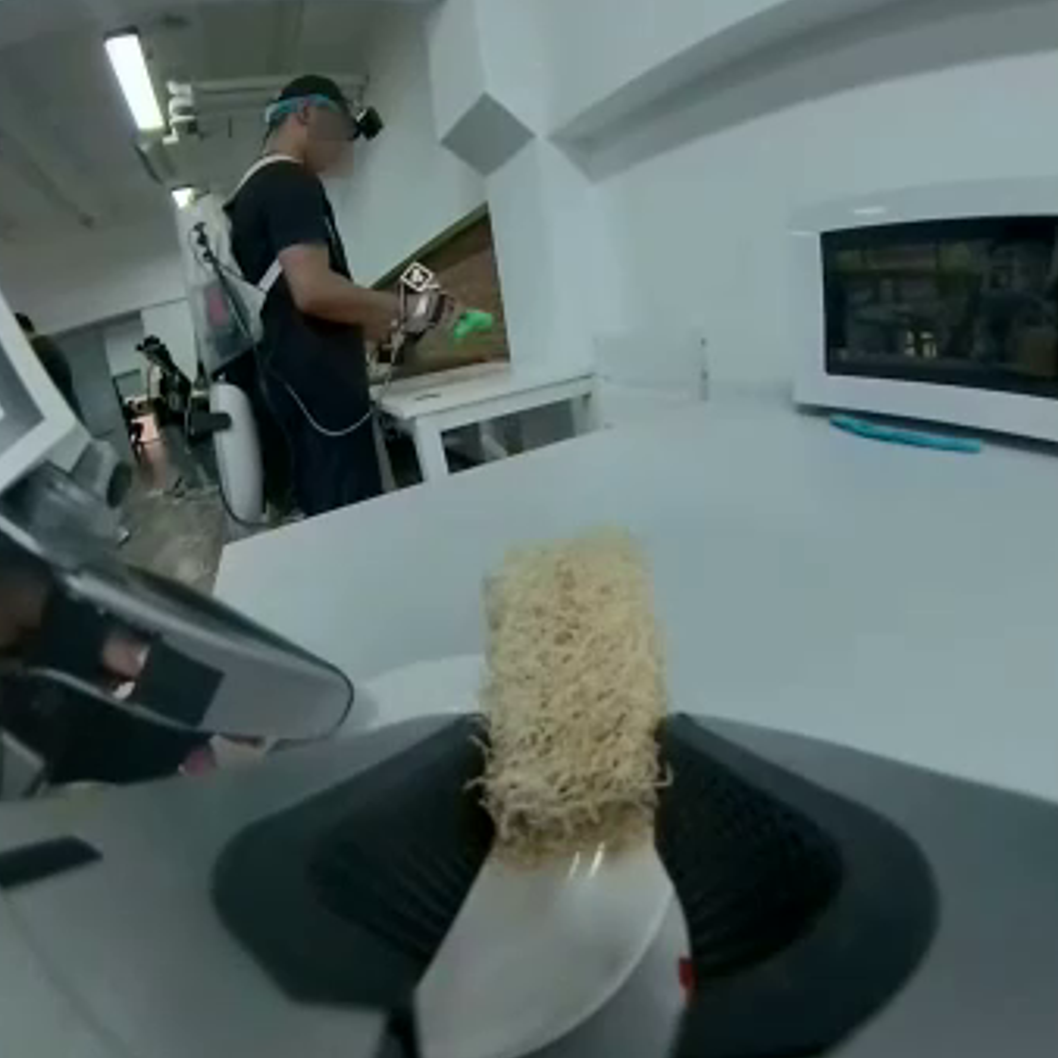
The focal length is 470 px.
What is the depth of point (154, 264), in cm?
408.0
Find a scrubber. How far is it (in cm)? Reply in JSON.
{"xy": [571, 680], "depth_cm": 10.0}
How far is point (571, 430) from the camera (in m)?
1.553
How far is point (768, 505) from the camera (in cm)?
33.0
